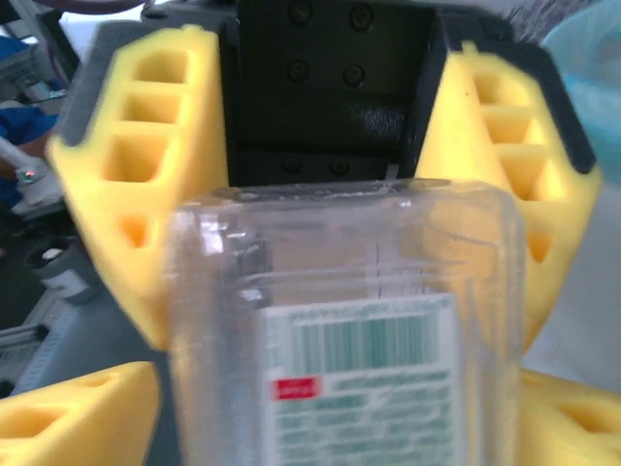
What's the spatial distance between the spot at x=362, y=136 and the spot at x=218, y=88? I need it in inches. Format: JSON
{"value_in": 2}
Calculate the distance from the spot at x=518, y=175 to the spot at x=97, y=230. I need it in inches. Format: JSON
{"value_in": 3}
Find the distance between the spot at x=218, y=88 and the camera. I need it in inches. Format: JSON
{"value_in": 4}
